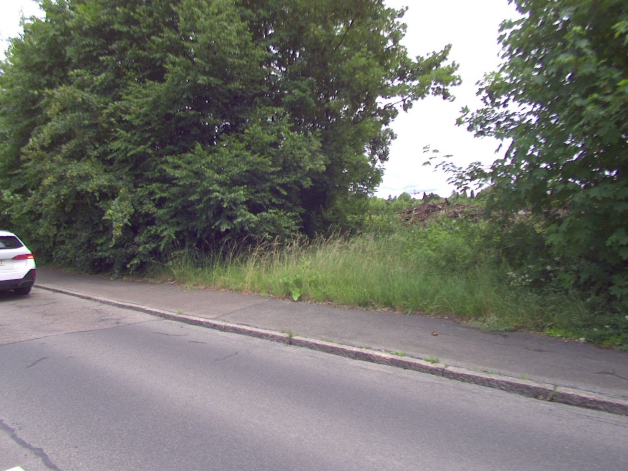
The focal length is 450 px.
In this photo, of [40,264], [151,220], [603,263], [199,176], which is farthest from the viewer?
[151,220]

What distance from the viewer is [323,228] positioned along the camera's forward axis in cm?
1525

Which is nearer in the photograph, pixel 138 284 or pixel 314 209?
pixel 138 284

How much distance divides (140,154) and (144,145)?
0.89ft

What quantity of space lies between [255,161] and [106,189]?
4.07 m

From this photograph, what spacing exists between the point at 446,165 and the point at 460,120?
39.6 inches

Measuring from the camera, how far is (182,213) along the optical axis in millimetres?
10955

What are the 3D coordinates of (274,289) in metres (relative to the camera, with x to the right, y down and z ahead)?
(-0.78, 1.03, 8.74)

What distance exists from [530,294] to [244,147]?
6626mm

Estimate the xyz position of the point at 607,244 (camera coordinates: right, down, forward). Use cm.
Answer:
(344, 10, 574)

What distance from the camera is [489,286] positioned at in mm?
7082

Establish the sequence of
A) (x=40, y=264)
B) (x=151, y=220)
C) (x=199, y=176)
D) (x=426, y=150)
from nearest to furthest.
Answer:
(x=426, y=150), (x=40, y=264), (x=199, y=176), (x=151, y=220)

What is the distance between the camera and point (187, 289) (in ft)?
32.0

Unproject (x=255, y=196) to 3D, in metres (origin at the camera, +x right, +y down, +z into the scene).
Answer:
(-1.44, -0.93, 10.97)

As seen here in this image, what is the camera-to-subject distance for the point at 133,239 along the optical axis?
35.2 ft

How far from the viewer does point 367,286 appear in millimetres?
7861

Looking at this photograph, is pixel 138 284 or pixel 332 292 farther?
pixel 138 284

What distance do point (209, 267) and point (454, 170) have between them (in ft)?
21.2

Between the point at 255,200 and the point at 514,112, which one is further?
the point at 255,200

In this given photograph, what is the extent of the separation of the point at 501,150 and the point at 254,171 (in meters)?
6.09

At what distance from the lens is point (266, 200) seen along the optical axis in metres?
11.1

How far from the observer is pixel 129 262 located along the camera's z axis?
1181cm

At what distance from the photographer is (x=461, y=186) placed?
740 cm
